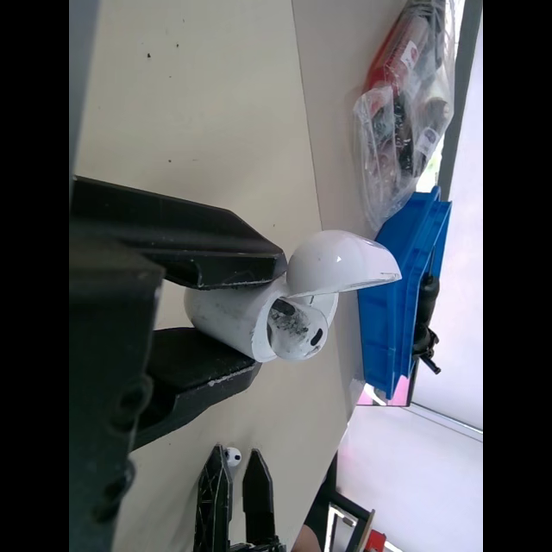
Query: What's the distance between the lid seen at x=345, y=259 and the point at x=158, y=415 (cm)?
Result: 4.5 centimeters
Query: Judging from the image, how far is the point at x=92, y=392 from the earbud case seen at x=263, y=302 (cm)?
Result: 3.5 centimeters
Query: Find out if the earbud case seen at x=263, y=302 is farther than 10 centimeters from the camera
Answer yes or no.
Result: no
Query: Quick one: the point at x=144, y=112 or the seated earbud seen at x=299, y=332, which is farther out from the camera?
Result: the point at x=144, y=112
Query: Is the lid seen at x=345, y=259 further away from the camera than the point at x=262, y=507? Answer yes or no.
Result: no
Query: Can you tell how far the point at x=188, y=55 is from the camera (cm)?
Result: 17.0 centimeters
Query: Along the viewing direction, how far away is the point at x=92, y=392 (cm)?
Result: 4.5 centimeters
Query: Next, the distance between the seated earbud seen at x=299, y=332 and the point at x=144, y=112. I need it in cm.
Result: 13.9 centimeters
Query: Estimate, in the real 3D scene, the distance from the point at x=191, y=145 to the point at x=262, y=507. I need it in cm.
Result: 30.1 centimeters
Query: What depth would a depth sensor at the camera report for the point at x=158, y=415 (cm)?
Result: 6.2 centimeters
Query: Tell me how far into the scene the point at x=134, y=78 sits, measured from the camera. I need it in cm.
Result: 15.0 centimeters
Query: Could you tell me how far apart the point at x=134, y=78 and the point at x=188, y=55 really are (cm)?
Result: 3.6 centimeters
